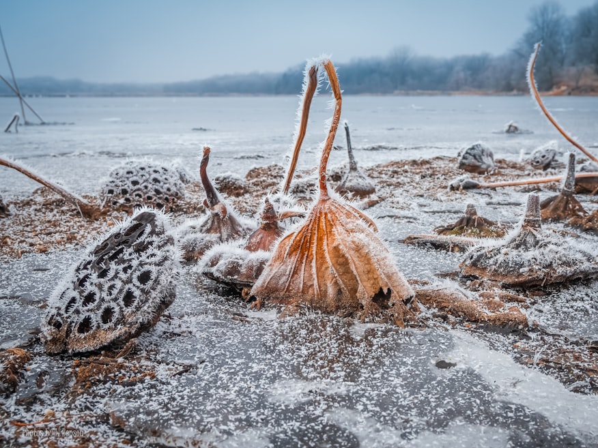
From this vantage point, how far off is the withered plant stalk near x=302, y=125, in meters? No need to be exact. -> It's roughly 0.47 m from the lens.
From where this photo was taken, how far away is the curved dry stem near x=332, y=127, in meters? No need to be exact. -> Maybe 0.44 m.
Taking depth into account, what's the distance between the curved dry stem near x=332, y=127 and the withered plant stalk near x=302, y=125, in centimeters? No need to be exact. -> Roughly 4 cm.
